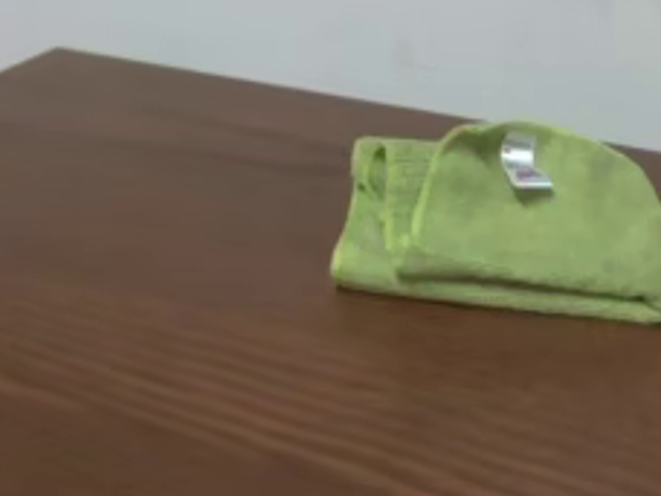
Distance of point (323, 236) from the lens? About 0.52 m.
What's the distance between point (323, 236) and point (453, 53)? About 0.23 m.
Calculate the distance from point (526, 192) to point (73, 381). About 0.23 m.
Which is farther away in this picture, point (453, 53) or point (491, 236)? Point (453, 53).
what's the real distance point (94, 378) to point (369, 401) About 0.12 m.
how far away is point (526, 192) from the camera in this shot About 0.48 m.
